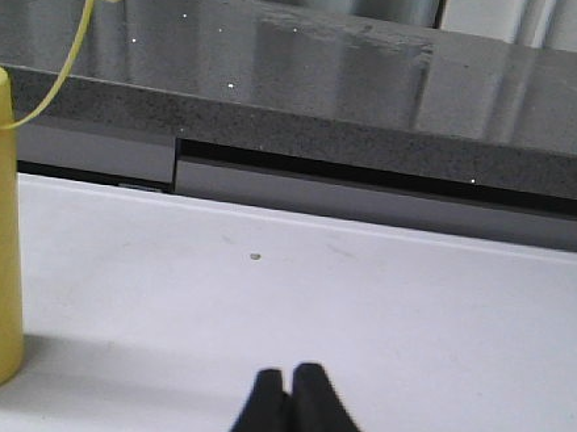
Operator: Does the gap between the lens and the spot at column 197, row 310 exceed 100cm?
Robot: nope
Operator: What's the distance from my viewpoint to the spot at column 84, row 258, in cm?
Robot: 47.6
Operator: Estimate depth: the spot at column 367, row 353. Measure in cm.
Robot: 42.2
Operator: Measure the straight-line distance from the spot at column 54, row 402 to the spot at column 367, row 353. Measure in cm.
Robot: 19.3
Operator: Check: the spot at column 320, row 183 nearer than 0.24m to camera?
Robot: nope
